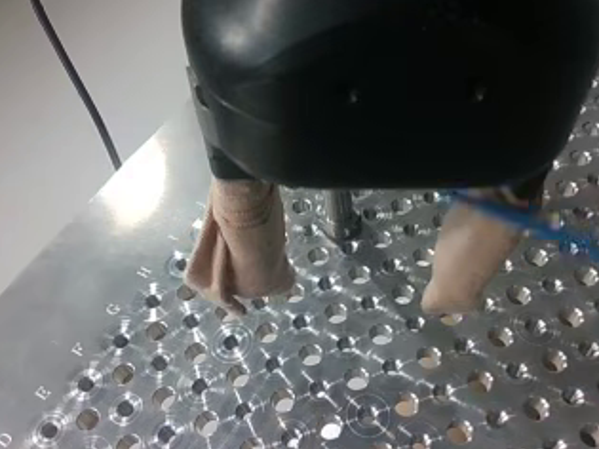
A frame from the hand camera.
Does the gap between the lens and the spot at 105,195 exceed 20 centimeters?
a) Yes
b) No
a
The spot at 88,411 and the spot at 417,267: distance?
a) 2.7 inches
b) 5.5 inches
b
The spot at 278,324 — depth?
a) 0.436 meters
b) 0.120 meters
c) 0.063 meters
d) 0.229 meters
d
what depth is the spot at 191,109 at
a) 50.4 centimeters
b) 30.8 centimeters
b
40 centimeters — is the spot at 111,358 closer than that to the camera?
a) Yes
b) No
a
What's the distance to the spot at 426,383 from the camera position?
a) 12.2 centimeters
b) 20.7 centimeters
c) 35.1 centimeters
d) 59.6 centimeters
b
